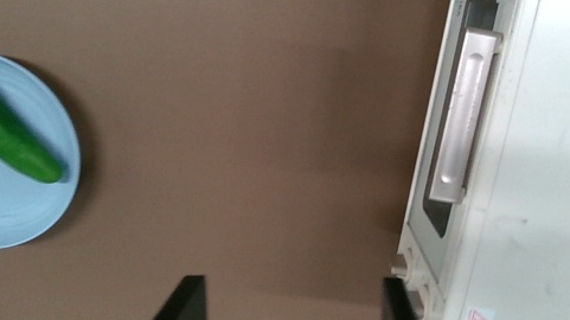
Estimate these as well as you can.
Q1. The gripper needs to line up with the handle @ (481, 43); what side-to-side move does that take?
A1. 11.9 centimeters to the right.

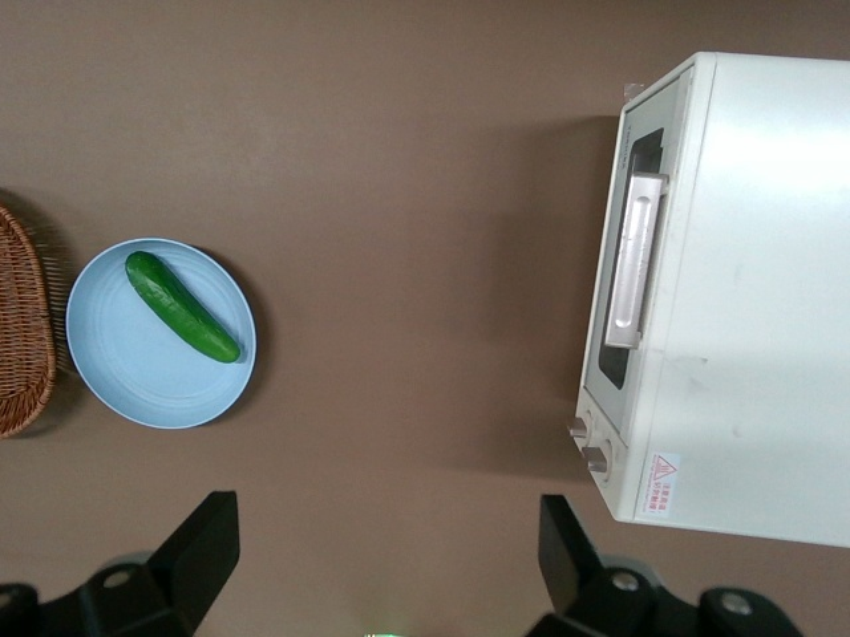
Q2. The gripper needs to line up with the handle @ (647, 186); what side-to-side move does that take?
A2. 16.9 centimeters to the right.

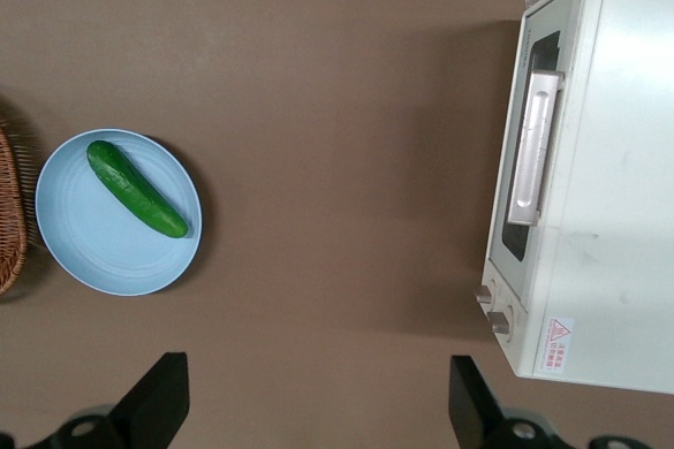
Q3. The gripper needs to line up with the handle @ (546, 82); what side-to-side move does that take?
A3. 16.9 centimeters to the right.

